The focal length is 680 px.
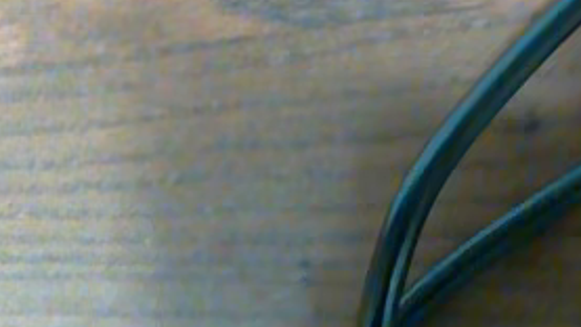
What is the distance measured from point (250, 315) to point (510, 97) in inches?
1.97

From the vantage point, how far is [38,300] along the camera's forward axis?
0.386 ft

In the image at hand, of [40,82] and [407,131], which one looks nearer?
[407,131]

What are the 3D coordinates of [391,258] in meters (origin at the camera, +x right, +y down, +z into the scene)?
(0.014, 0.013, 0.095)

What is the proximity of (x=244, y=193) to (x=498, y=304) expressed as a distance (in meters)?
0.041

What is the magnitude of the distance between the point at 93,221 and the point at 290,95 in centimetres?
3.9

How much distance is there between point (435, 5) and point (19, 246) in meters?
0.079

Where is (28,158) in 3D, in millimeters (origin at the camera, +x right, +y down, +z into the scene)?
(-43, -1, 119)

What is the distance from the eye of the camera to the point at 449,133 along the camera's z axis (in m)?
0.093

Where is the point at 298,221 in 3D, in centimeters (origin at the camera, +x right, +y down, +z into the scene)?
(0.2, 0.9, 10.2)

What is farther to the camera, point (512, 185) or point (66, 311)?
point (66, 311)

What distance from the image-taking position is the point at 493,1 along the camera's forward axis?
0.304 feet

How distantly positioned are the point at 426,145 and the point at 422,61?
0.47 inches

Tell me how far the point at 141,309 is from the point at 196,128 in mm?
30

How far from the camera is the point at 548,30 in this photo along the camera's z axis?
8.9 centimetres

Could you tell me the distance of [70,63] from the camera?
117 millimetres

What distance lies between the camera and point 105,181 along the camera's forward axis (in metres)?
0.114

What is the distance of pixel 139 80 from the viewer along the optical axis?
11.2 centimetres

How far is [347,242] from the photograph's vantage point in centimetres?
9.9

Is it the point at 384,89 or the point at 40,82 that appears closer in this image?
the point at 384,89

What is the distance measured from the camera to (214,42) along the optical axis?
0.353ft
